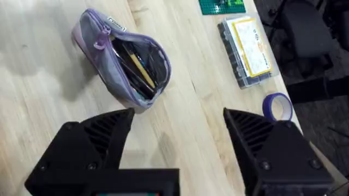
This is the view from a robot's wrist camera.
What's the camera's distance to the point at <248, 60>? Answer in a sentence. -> From where the picture was taken, the point at <248, 60> is about 0.538 m away.
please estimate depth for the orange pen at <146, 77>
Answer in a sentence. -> The depth of the orange pen at <146, 77> is 0.421 m.
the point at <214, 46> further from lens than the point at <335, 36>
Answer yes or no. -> No.
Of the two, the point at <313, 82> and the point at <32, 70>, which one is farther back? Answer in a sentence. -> For the point at <313, 82> versus the point at <32, 70>, the deeper object is the point at <313, 82>.
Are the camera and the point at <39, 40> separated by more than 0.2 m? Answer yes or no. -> Yes.
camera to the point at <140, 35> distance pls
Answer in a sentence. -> The distance from the camera to the point at <140, 35> is 0.363 m.
